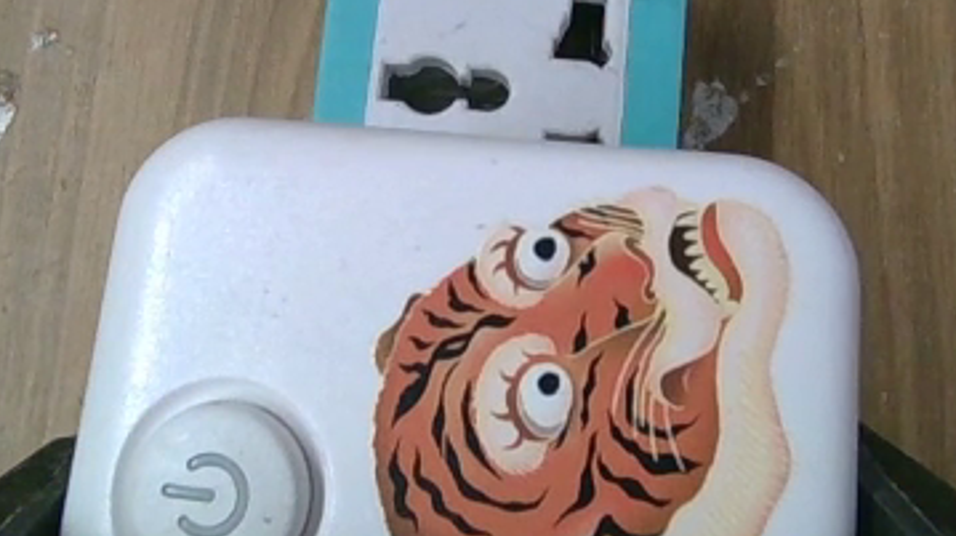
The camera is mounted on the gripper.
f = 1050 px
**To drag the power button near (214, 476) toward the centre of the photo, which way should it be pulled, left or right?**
right

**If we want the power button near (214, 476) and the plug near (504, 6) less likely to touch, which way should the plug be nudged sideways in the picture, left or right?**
right

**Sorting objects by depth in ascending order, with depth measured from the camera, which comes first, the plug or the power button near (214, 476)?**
the power button

